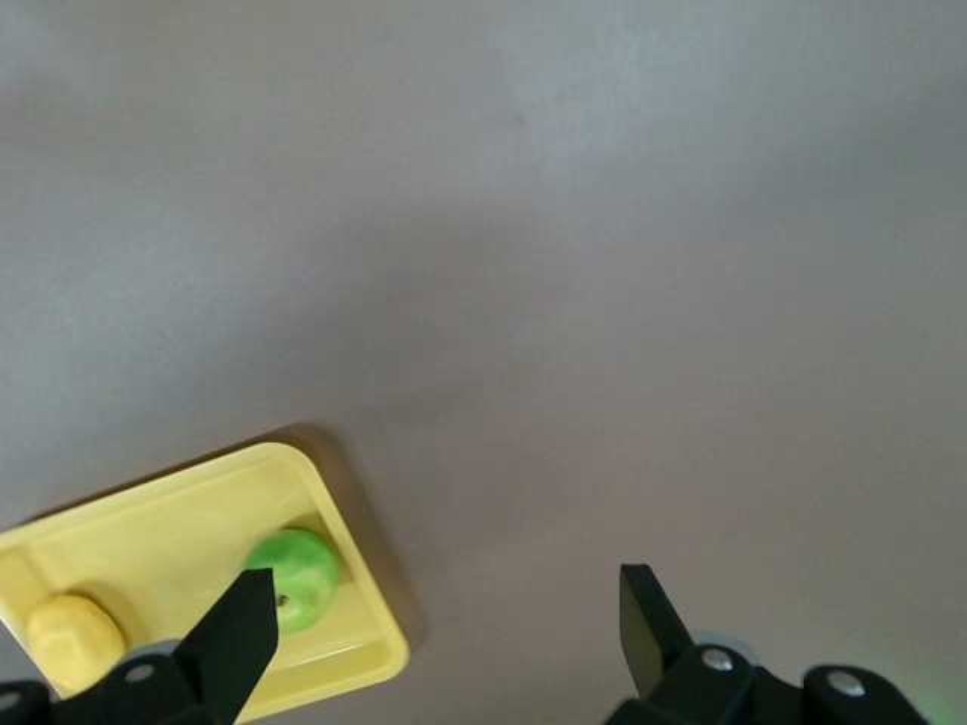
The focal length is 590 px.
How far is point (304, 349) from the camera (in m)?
0.480
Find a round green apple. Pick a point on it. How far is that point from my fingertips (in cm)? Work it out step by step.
Where the fingertips would meet: pixel (448, 577), depth ≈ 16.4 cm
Round green apple: pixel (299, 559), depth ≈ 48.3 cm
Ahead = object depth - fingertip depth = 48.3 - 16.4 = 31.9 cm
Right of the fingertips ≈ -14.5 cm
Down from the fingertips ≈ 10.2 cm
Distance = √(ahead² + right² + down²) = √(31.9² + (-14.5)² + 10.2²) = 36.5 cm
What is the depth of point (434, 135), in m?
0.428
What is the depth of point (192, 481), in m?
0.501
